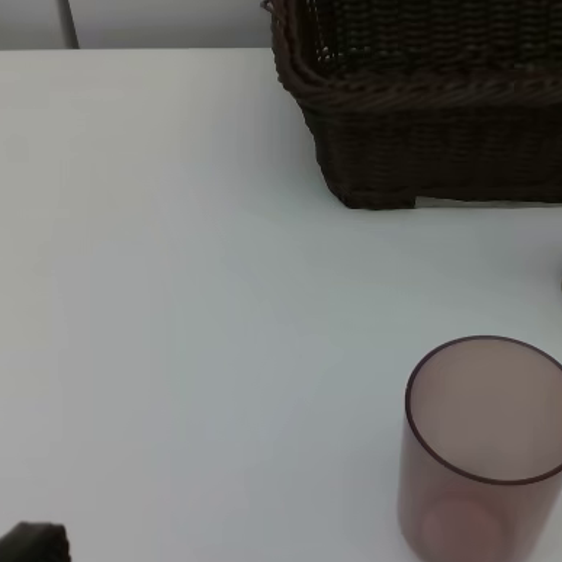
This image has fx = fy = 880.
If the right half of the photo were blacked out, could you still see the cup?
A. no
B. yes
A
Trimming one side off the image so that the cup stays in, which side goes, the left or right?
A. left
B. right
A
